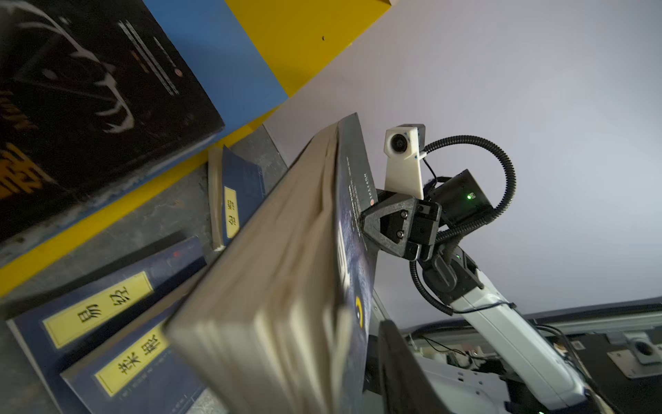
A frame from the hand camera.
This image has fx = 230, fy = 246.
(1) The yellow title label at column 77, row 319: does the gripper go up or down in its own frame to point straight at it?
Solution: Down.
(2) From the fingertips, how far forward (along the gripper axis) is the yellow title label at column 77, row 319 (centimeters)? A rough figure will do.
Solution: ~11 centimeters.
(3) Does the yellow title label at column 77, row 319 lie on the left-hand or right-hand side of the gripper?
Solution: Left.
